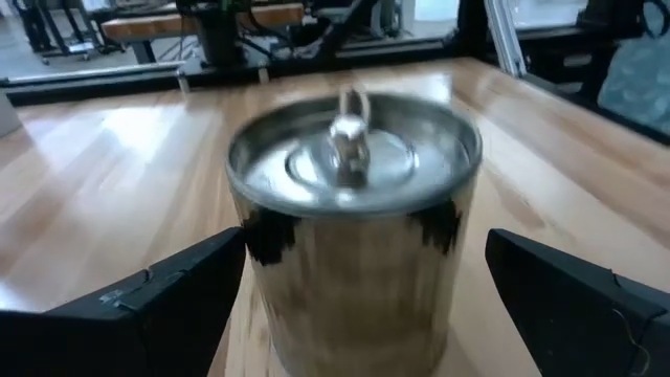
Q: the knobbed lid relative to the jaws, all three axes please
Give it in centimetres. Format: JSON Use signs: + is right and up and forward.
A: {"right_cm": -0.4, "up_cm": 3.5, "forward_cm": -1.3}
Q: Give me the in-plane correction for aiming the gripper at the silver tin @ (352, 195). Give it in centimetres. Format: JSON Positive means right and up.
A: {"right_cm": -0.7, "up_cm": 2.9}
